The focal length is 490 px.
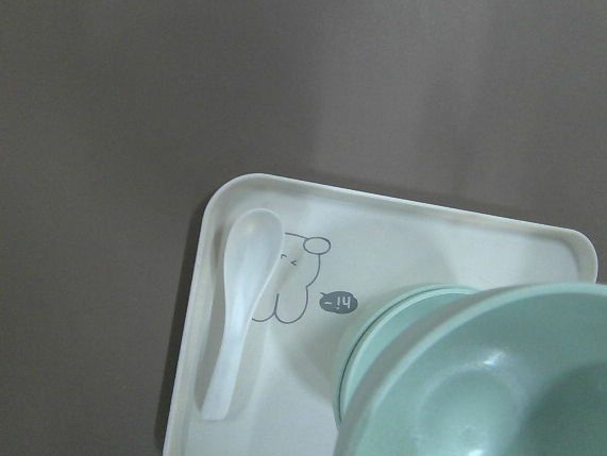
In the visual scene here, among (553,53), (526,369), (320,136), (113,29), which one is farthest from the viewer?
(553,53)

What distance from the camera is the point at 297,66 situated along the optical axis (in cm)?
31.7

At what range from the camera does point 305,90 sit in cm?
32.1

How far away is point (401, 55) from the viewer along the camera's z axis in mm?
334

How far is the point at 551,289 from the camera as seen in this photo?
0.627 ft

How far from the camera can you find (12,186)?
0.284 metres

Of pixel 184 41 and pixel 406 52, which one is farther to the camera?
pixel 406 52

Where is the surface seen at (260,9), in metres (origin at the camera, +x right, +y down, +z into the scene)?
(-0.026, -0.136, 0.307)

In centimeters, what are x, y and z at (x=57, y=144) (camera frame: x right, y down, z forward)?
(-14.4, -4.9, 28.7)

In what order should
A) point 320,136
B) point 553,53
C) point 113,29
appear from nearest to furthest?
point 113,29, point 320,136, point 553,53

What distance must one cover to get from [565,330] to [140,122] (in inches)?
9.79

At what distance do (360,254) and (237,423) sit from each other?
143 millimetres

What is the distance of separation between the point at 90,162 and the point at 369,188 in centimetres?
17.9

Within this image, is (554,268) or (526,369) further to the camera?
(554,268)

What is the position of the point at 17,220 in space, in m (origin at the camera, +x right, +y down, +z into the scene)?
(-0.168, -0.004, 0.287)

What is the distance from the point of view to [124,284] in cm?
30.7

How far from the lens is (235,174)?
316 millimetres

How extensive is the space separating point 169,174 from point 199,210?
0.029m

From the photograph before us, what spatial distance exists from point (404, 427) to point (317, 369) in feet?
0.485

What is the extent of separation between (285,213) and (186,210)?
0.064m

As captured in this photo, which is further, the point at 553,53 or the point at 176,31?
the point at 553,53

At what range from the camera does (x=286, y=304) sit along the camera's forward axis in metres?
0.335

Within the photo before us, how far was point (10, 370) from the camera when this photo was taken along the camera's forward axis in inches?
11.69
